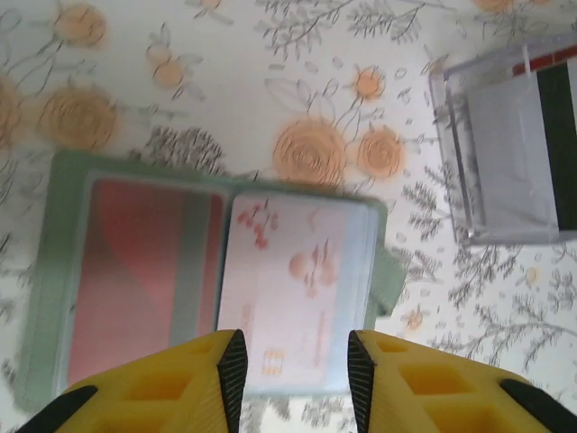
Let me know the depth of the red card at (135,271). Measure in centimetres. Answer in a sentence.
The camera sees the red card at (135,271) at a depth of 15.0 cm.
Compare the depth of the card holder at (65,234) and the spot at pixel (458,388); which is closer to the camera? Answer in a sentence.
Of the spot at pixel (458,388) and the card holder at (65,234), the one nearer the lens is the spot at pixel (458,388).
Does the counter at (225,54) appear deeper in the image than the spot at pixel (433,161)? Return a boolean.
False
How far into the scene is the white card at (297,271), counting from the camera? Measure in centimetres. Answer in a sentence.
The white card at (297,271) appears at a camera distance of 17.3 cm.
the depth at the spot at pixel (320,213)? Measure in centimetres. Answer in a sentence.
Along the camera's viewing axis, the spot at pixel (320,213) is 17.1 cm out.
